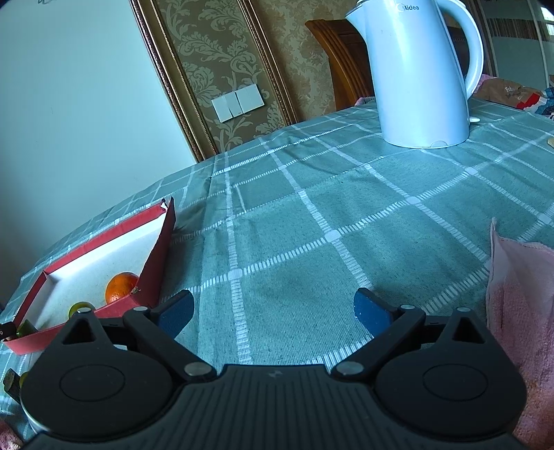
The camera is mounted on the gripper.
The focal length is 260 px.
(1) Find the distance between point (358, 271) and the camera. Use cm.
Solution: Roughly 17.7 cm
(2) What's the distance from my viewpoint to the white kettle located at (422, 76) (cm)?
Solution: Roughly 24.9 cm
(3) Identify whichever of the box located at (152, 262) and point (303, 123) lies farther from the camera.
Solution: Point (303, 123)
(4) What's the distance to point (179, 124) from the camera position (cm)?
Solution: Roughly 74.7 cm
(5) Give me the depth of point (154, 113). Use cm.
Solution: Roughly 76.6 cm
(6) Say the depth of point (335, 136). Use cm.
Solution: Roughly 44.3 cm
(7) How far from the white kettle located at (422, 76) is point (335, 136) (cm)?
Solution: Roughly 21.1 cm
(8) From where this photo was taken, how far away is point (131, 233) (cm)?
Solution: Roughly 34.8 cm
